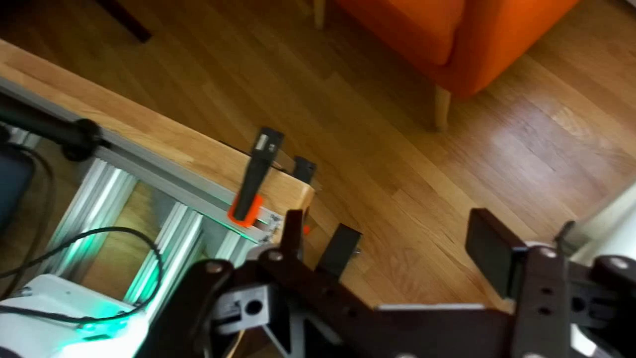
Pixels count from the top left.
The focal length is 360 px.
In this image, the depth of the spot at pixel (167, 109) is roughly 140.3 centimetres.
Comparing the spot at pixel (369, 51) and the spot at pixel (479, 294), the more distant object is the spot at pixel (369, 51).
The direct distance between the spot at pixel (598, 24) and the spot at pixel (270, 105) works out to 108.7 centimetres.
The camera's distance to the spot at pixel (529, 80) is greater than its distance to the spot at pixel (296, 310) by 104.8 centimetres.
The Euclidean distance from the spot at pixel (529, 80) to the spot at pixel (167, 109) measures 127.1 centimetres.
The camera is separated from the spot at pixel (270, 105) by 131.3 centimetres.
The distance from the camera to the spot at pixel (598, 24) is 114.1 centimetres.
